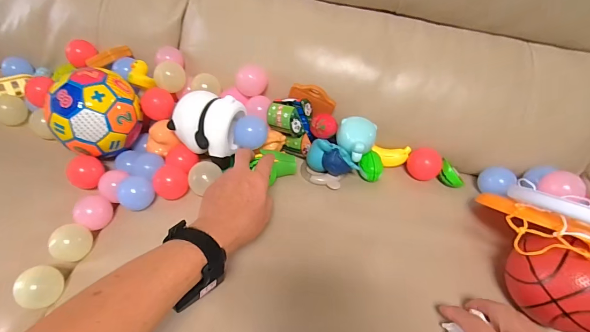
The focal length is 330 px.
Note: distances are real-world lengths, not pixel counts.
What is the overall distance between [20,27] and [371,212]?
0.771 metres

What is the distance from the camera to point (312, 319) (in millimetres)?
408

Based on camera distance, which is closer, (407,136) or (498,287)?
(498,287)

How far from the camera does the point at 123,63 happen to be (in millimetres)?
588

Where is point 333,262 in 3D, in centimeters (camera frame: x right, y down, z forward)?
(5.0, 13.0, 45.2)

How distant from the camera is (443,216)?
0.541 m

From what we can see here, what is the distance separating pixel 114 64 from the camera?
58.0 cm

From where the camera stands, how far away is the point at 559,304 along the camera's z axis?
0.385 metres

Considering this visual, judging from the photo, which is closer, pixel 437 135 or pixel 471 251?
pixel 471 251

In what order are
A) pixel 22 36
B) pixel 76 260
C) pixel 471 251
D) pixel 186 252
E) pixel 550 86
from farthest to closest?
pixel 22 36, pixel 550 86, pixel 471 251, pixel 76 260, pixel 186 252

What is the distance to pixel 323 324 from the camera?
40.7 centimetres

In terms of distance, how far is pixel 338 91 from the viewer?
57.8cm

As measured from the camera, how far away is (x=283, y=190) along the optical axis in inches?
20.24

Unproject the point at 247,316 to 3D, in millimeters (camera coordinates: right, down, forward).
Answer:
(-57, 180, 388)

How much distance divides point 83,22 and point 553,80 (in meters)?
0.828

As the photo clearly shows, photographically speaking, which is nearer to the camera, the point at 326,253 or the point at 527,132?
the point at 326,253

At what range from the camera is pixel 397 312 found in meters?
0.414

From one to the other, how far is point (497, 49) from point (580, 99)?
143 mm

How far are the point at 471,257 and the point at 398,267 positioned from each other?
0.366 feet

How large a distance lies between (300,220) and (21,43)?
689 millimetres

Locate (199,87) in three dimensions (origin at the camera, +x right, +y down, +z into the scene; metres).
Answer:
(-0.168, -0.136, 0.574)

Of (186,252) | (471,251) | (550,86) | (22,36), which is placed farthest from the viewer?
(22,36)

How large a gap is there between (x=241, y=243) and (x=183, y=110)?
24.4 cm
